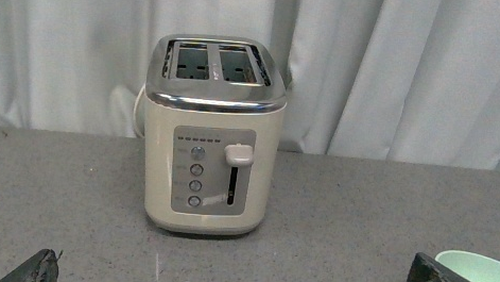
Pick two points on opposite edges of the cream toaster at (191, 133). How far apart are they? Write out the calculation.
True span: about 14.2 cm
Endpoints: (145, 132), (278, 137)
Apparent span = sqrt((278 - 145)^2 + (137 - 132)^2) = 133 px
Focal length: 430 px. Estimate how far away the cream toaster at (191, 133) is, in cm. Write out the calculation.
Depth = focal length * true span / apparent span = 430 * 14.2 / 133 = 45.9 cm
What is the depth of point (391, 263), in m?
0.506
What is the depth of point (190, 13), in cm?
63.0
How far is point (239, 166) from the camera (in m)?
0.435
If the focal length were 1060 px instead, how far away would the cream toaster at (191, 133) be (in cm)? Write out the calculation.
Depth = focal length * true span / apparent span = 1060 * 14.2 / 133 = 113.2 cm
